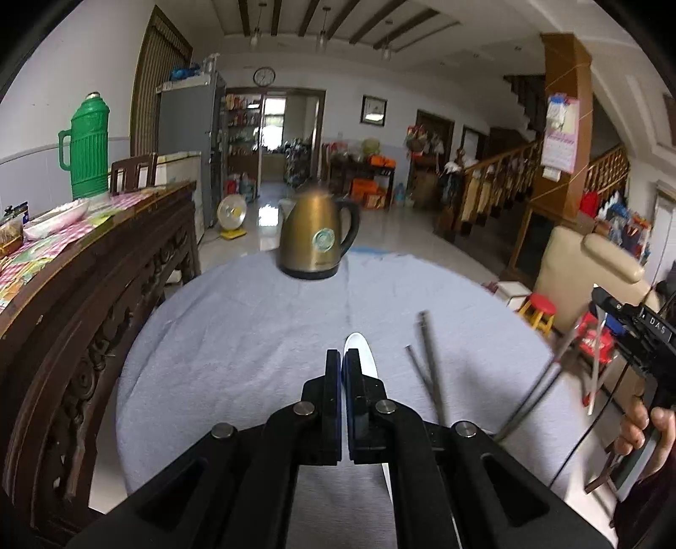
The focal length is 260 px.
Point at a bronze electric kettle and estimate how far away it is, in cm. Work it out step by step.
Location: (311, 252)
Edge pixels: (316, 279), (321, 187)
Size in the image = √((321 − 316)² + (279 − 187)²) = 92 px
Real size ≈ 21.8 cm
Distance = focal length × real size ÷ size in the image = 260 × 21.8 ÷ 92 = 61.6 cm
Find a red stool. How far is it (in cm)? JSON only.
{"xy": [536, 302], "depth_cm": 148.0}
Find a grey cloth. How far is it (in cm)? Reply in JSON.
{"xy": [231, 349], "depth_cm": 39.4}
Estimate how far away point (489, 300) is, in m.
0.631
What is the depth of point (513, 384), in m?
0.369
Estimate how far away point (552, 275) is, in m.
1.439
